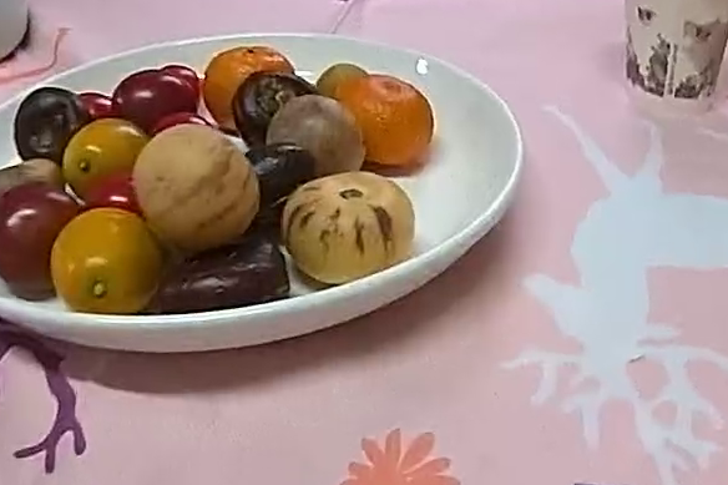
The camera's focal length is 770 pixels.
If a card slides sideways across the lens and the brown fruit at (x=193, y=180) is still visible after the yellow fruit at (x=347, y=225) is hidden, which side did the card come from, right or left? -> right
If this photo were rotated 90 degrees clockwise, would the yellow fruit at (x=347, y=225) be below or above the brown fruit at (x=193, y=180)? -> below
